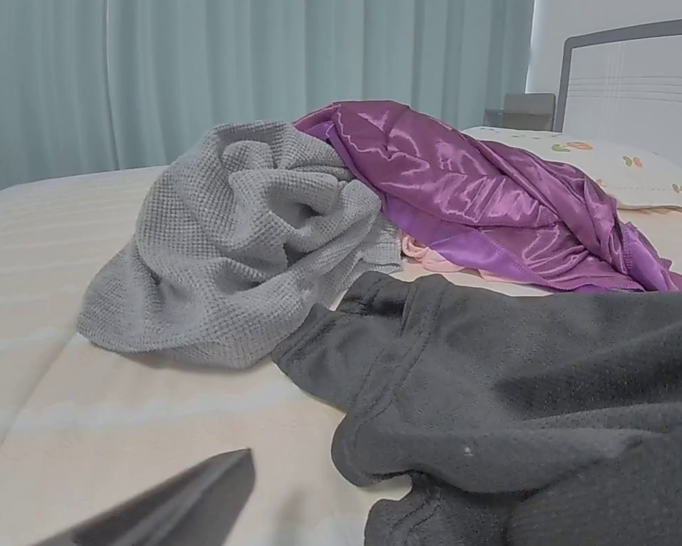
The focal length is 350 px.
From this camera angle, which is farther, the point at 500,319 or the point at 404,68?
the point at 404,68

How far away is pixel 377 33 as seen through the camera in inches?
46.80

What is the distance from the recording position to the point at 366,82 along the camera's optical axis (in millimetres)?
1267

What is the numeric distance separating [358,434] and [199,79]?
4.815 feet

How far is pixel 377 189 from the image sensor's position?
283mm

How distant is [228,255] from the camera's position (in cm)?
19.3

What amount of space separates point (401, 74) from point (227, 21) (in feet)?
2.255

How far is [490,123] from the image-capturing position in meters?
1.374

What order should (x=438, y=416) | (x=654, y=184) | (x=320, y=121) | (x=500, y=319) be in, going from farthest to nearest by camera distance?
(x=654, y=184)
(x=320, y=121)
(x=500, y=319)
(x=438, y=416)

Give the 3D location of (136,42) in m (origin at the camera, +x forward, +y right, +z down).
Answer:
(1.147, -0.812, -0.866)

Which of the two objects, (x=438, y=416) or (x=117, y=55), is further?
(x=117, y=55)

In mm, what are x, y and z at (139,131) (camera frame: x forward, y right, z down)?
(1289, -810, -551)

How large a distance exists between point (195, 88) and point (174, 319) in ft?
4.510

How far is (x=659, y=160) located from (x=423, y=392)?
2.483 ft

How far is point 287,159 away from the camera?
0.761ft

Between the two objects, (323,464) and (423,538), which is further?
(323,464)

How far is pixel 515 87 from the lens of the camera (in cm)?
129.9

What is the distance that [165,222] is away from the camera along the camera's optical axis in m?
0.201

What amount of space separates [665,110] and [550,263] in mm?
788

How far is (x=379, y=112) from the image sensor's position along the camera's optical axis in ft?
1.013

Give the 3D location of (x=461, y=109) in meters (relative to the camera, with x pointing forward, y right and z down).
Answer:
(1.368, 0.492, -0.701)

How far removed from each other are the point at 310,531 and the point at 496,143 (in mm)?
339

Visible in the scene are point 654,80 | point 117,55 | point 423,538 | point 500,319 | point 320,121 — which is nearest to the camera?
point 423,538
